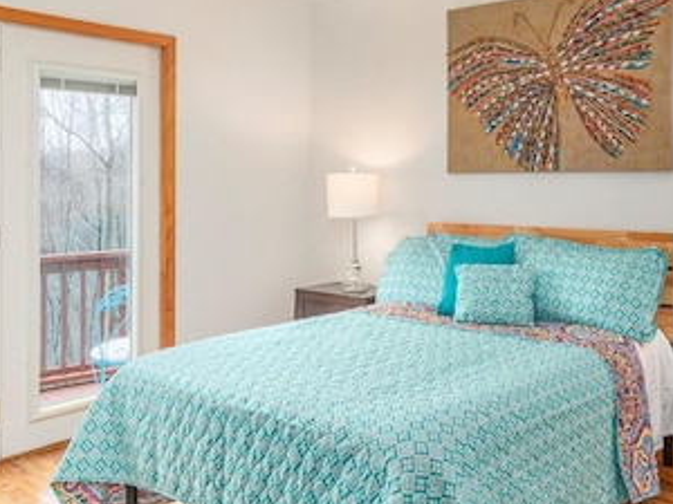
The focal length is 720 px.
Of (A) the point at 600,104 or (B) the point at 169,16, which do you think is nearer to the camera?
(A) the point at 600,104

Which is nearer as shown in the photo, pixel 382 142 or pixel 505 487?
pixel 505 487

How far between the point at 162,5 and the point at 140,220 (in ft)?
3.95

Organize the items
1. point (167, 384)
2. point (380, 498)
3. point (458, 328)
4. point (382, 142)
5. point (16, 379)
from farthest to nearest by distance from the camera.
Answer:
point (382, 142) > point (16, 379) > point (458, 328) > point (167, 384) > point (380, 498)

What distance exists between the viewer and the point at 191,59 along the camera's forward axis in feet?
13.9

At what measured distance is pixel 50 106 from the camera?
378cm

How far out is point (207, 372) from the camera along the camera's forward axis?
102 inches

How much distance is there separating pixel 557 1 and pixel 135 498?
2.93 metres

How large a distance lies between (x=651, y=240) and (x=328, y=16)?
2.62 metres

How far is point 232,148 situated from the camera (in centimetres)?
449

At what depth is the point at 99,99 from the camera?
13.0ft

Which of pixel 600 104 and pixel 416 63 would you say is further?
pixel 416 63

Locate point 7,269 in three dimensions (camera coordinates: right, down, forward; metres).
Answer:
(-1.53, 0.07, 3.71)

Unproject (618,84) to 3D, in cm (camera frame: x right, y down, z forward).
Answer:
(137, -82, 330)

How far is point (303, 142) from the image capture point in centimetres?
490

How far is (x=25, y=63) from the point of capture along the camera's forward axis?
12.0ft

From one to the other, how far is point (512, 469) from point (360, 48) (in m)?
3.14

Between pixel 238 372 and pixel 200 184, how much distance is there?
202 cm

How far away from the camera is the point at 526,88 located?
3.66 metres

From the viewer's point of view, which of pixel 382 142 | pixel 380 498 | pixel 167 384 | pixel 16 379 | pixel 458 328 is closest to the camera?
pixel 380 498

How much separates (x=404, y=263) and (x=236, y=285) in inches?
48.6

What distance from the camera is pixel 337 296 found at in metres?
4.21

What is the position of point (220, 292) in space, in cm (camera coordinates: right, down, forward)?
(-67, 23, 452)
